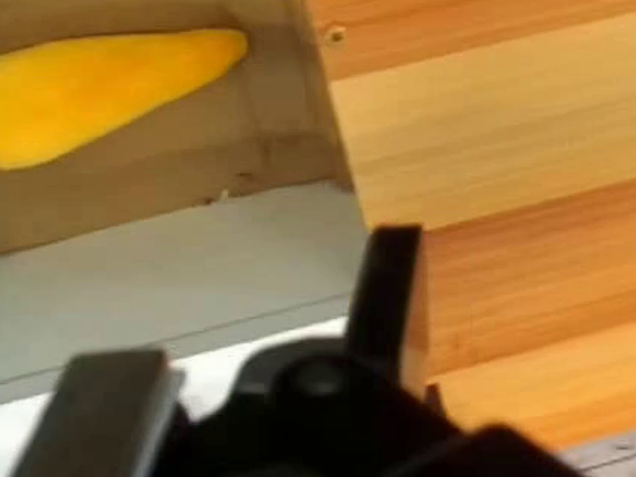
Give an estimate of the distance between pixel 447,99 and pixel 122,201. (in cm) Return JSON.
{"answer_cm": 16.4}

Of pixel 122,201 and pixel 380,198, is the latter farther from the camera? Return JSON.
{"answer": false}

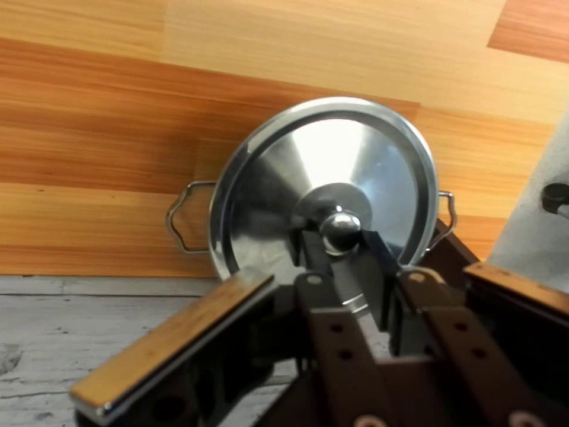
Give an estimate of the distance between pixel 243,192 and pixel 467,70. (in cm) Return JSON.
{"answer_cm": 12.8}

Of pixel 467,70 and pixel 328,193, is the latter farther from the camera? Return JSON.
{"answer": false}

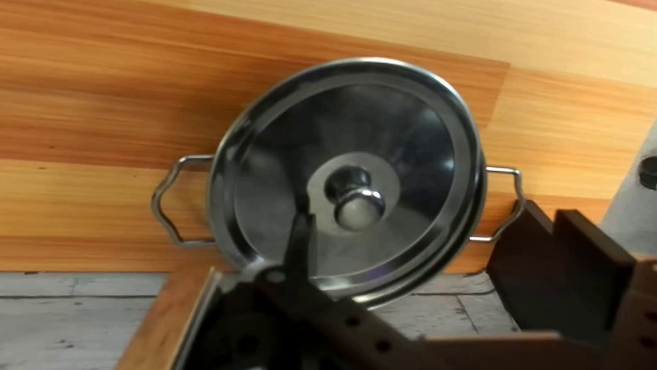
Give an estimate of the distance between pixel 511,222 and pixel 63,363. (in cm) Return JSON.
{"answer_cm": 19.0}

Of pixel 63,363 and pixel 511,222, is the latter farther from the camera? Return JSON.
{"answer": true}

